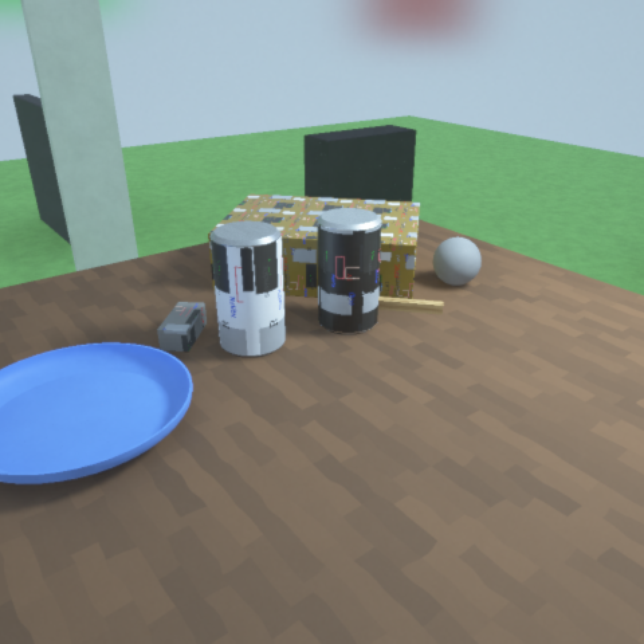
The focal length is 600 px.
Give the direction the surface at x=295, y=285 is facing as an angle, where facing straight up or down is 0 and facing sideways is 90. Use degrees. 90
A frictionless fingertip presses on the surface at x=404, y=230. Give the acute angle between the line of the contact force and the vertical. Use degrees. 0
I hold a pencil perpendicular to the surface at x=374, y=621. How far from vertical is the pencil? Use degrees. 0
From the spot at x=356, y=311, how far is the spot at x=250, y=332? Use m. 0.115
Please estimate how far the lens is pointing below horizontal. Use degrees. 27
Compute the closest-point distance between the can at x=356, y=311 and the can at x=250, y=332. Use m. 0.044
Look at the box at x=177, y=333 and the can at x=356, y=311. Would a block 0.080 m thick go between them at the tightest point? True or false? True.
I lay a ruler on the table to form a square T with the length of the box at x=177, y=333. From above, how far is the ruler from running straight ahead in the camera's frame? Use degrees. 84
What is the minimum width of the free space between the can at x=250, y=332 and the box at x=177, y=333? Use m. 0.027
